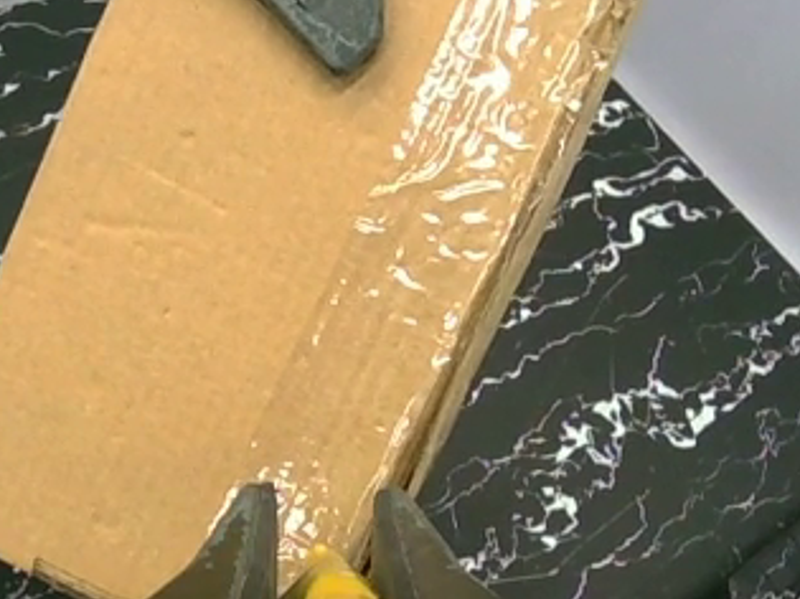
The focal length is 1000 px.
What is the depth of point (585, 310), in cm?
71.4
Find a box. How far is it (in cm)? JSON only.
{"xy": [267, 252], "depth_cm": 19.9}
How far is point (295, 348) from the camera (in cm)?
20.0
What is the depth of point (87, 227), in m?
0.203
